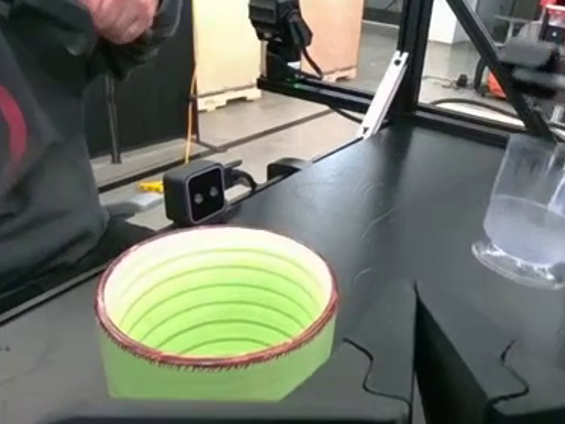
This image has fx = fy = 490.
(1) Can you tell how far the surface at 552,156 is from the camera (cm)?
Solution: Close to 30.0 cm.
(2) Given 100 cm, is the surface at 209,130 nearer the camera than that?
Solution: no
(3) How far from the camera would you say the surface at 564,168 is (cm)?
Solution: Its depth is about 29.6 cm.
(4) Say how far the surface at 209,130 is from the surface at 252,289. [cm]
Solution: Just about 318.0 cm.
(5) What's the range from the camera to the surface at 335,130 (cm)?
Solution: 340.7 cm from the camera.
